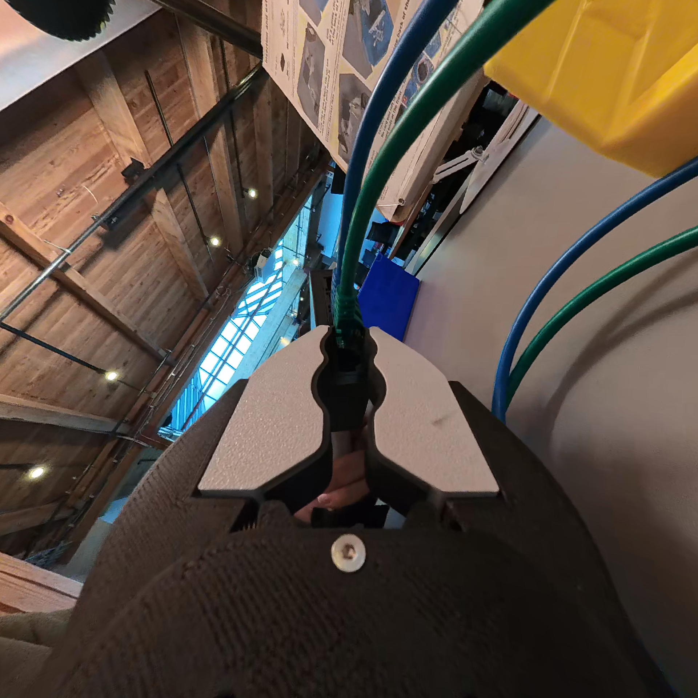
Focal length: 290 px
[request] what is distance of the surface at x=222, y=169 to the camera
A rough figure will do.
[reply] ~4.16 m
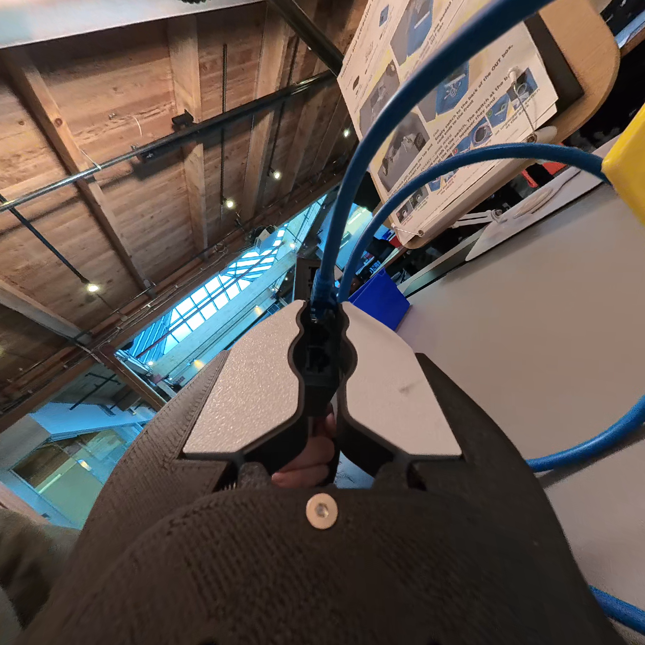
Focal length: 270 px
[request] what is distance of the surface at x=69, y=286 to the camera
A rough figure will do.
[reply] ~3.68 m
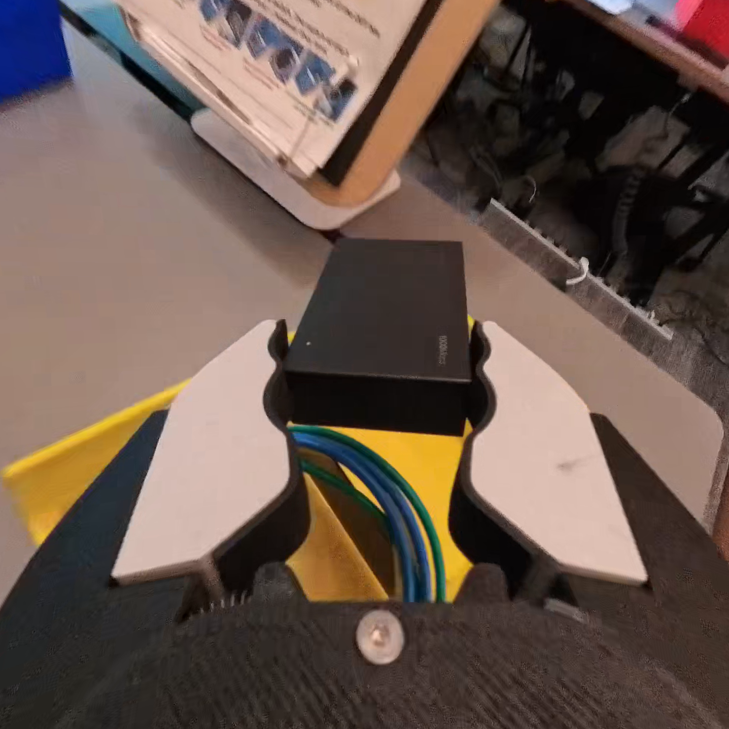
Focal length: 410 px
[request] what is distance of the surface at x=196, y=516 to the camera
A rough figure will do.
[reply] ~0.07 m
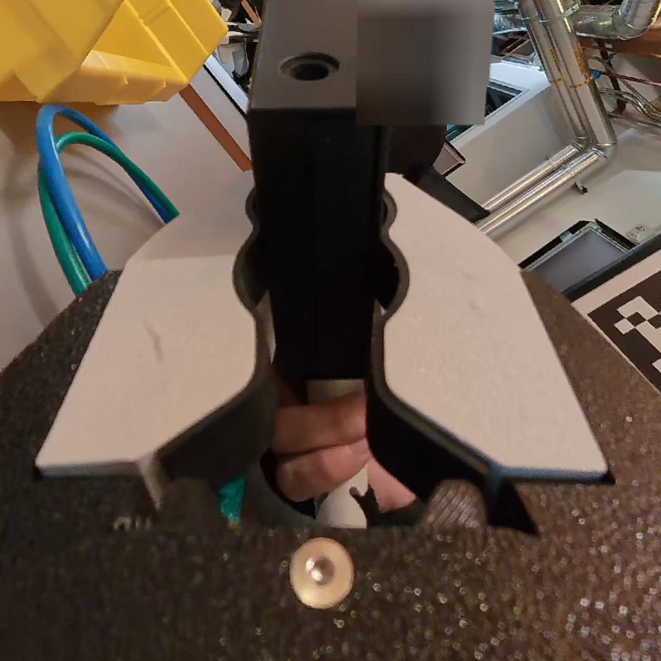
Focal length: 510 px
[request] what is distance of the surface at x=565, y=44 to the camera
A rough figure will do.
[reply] ~3.16 m
